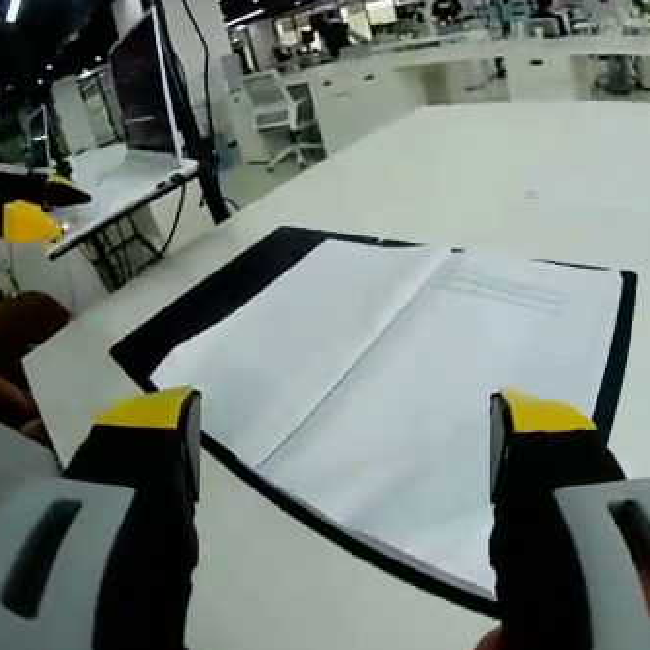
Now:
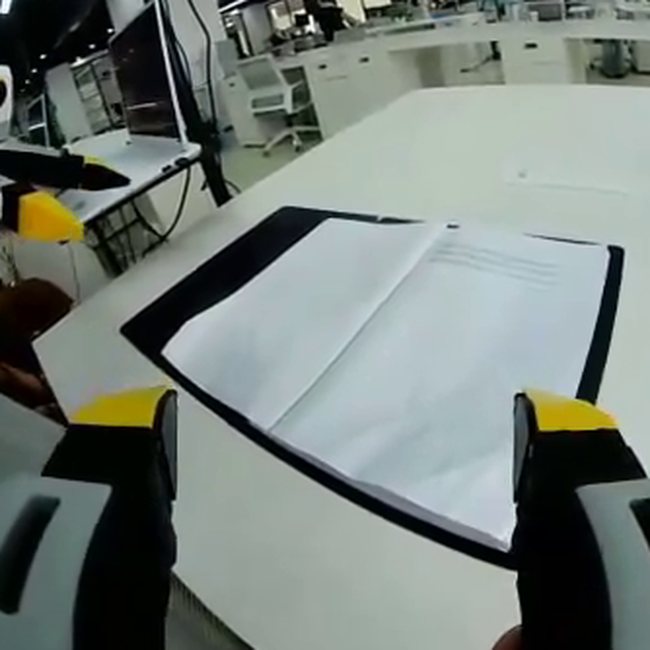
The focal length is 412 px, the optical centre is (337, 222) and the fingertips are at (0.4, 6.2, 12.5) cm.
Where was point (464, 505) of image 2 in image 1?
[463, 557]
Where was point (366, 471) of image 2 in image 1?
[361, 519]
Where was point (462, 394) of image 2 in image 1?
[466, 431]
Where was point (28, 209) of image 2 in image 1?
[12, 224]
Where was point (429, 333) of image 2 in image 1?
[431, 366]
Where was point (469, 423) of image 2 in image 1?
[472, 464]
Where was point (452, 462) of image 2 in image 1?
[454, 509]
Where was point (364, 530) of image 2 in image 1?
[359, 580]
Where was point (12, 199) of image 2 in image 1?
out of view
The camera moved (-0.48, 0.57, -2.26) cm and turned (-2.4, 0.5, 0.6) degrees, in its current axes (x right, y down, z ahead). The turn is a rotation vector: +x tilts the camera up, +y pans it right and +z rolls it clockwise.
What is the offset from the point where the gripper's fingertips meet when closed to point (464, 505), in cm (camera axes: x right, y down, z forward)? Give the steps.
Same point in image 1: (463, 557)
Lens distortion: too large to triangulate
Depth ≈ 18.0 cm
Right of the camera ≈ 7.0 cm
Down from the camera ≈ 15.6 cm
From the fingertips = (right, down, depth) - fingertips = (7.0, 15.6, 18.0) - (0.4, 6.2, 12.5) = (6.6, 9.4, 5.5) cm
If I closed now, would that point be between the fingertips? no
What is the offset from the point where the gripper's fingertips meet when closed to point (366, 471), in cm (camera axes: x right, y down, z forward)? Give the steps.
Same point in image 1: (361, 519)
Lens distortion: too large to triangulate
Depth ≈ 22.1 cm
Right of the camera ≈ 1.8 cm
Down from the camera ≈ 15.4 cm
From the fingertips = (right, down, depth) - fingertips = (1.8, 15.4, 22.1) - (0.4, 6.2, 12.5) = (1.4, 9.2, 9.6) cm
If I closed now, would that point be between the fingertips? no
